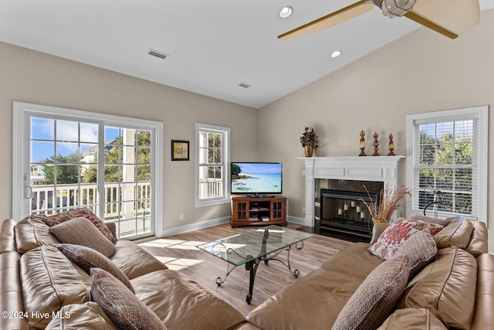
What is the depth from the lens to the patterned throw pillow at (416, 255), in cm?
159.1
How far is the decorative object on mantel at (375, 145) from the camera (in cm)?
429.3
